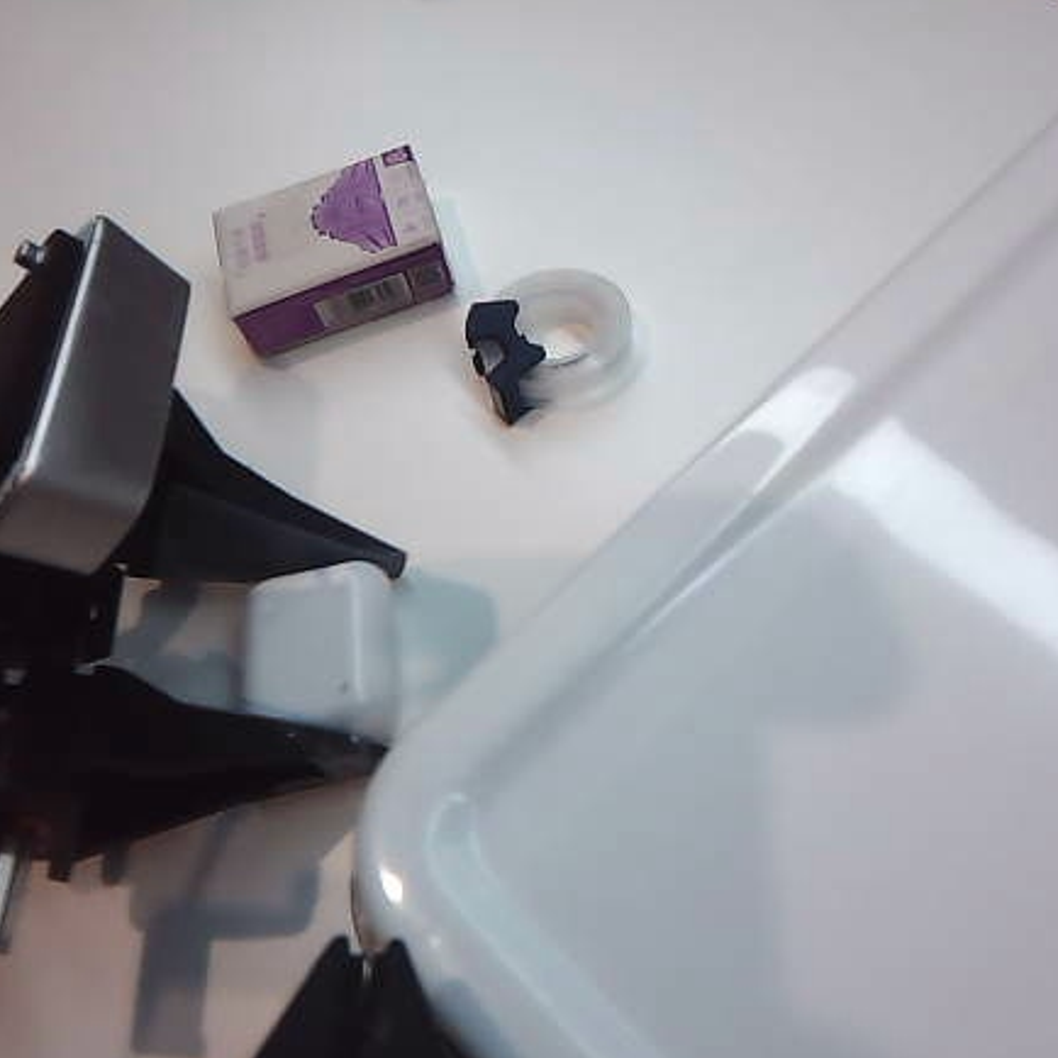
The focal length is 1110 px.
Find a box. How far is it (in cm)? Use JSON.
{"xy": [340, 252], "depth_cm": 36.1}
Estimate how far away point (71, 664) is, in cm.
25.1
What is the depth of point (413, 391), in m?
0.359
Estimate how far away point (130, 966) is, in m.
0.280
